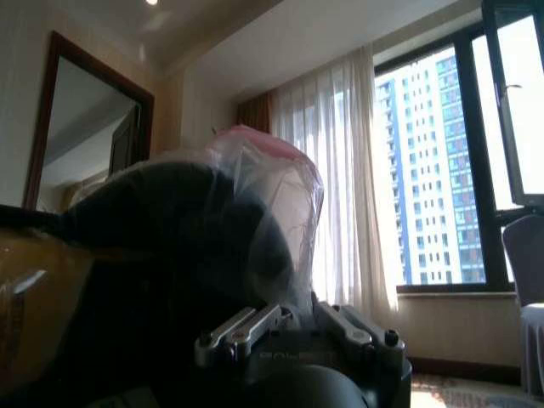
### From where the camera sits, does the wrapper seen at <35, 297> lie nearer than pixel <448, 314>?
yes

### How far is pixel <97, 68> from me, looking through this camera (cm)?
It's roughly 252.7 cm from the lens.

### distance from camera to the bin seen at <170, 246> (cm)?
I'd estimate 20.6 cm.

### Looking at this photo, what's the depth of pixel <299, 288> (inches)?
It's about 8.8 in away.

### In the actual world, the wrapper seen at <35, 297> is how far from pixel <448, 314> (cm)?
Looks like 264.2 cm.

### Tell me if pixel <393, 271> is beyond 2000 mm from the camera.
yes

